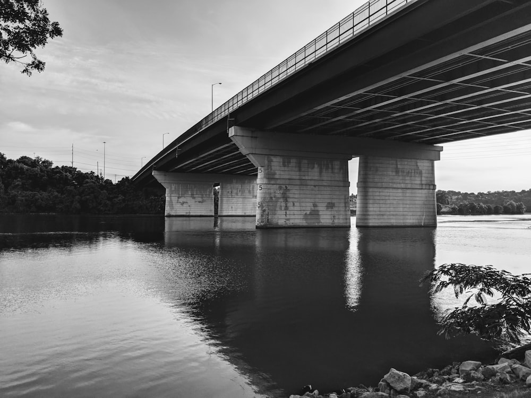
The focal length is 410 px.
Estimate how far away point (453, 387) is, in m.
5.699
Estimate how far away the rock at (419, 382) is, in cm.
596.9
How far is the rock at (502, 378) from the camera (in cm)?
577.3
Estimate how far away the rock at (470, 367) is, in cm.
648.8
